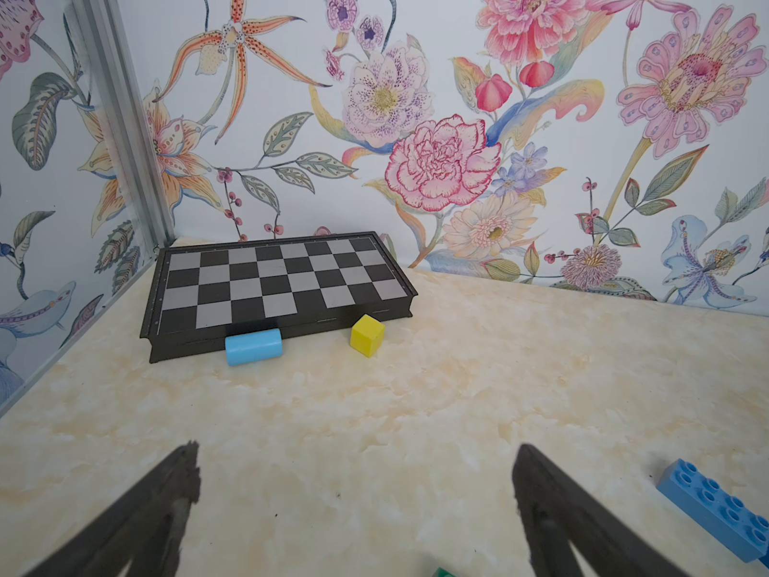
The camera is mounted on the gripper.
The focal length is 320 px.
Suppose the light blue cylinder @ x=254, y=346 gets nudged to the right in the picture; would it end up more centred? Yes.
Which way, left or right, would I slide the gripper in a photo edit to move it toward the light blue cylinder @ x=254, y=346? Left.
